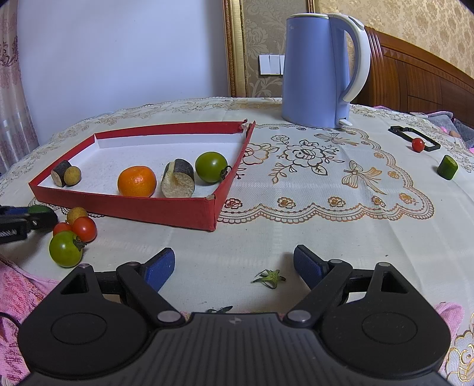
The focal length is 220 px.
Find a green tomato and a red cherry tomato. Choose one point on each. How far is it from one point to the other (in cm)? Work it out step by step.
Green tomato: at (211, 167), depth ≈ 23.2 cm
Red cherry tomato: at (417, 144), depth ≈ 29.4 cm
Difference in the image plane ≈ 36.8 cm
Depth difference = 29.4 − 23.2 = 6.2 cm
Distance = √(difference in the image plane² + depth difference²) = √(36.8² + 6.2²) = 37.3 cm
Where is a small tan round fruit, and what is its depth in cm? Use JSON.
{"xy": [73, 175], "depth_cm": 26.7}
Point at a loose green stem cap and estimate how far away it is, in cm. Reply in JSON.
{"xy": [270, 277], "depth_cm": 14.7}
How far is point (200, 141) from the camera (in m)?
0.339
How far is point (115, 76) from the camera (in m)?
0.843
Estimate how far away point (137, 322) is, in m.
0.050
